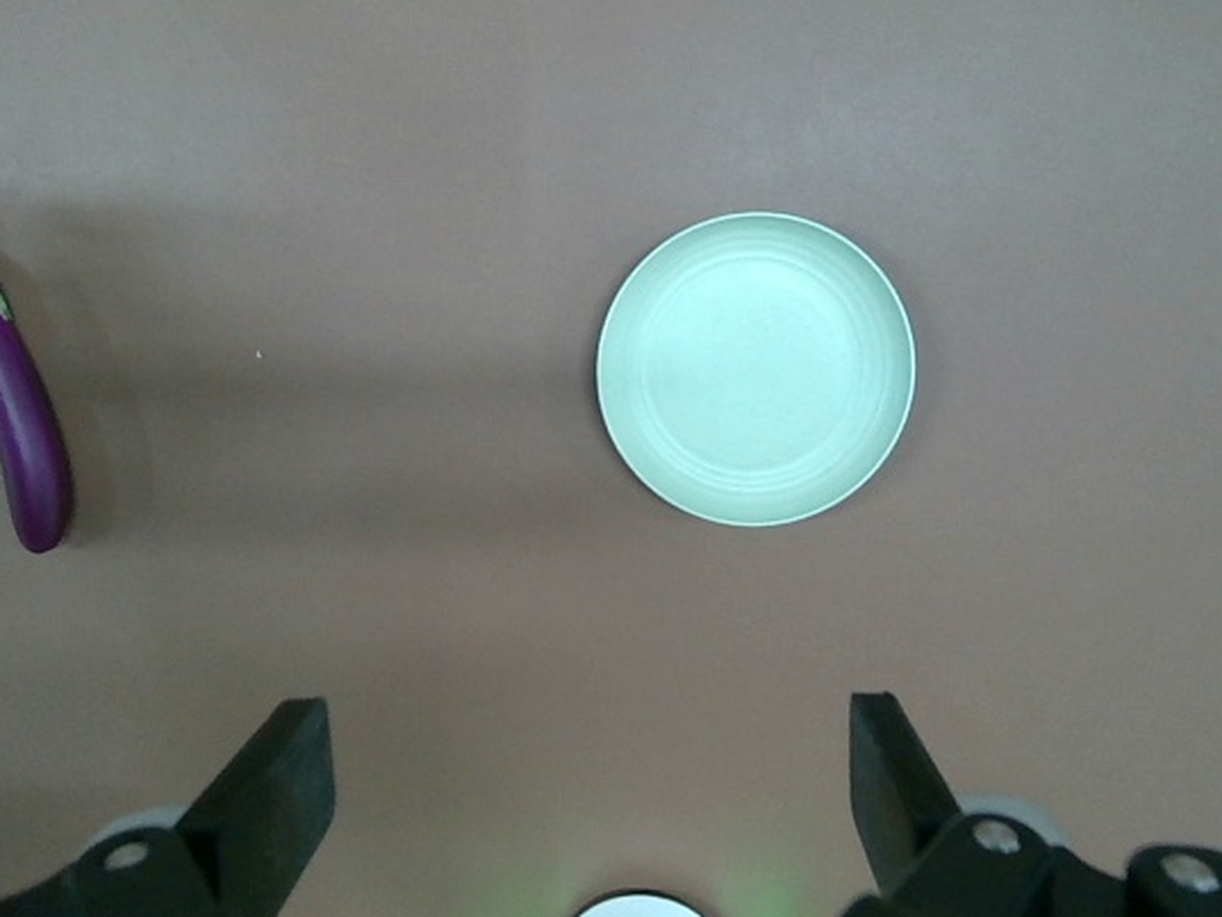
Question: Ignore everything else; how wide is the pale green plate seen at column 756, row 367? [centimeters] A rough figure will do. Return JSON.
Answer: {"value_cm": 22}

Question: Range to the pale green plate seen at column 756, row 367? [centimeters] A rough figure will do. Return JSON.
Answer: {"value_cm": 63}

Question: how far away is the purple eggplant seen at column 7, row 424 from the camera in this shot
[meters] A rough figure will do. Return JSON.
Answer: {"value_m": 0.63}

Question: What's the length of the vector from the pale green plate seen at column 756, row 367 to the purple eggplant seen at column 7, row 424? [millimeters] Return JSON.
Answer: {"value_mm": 543}

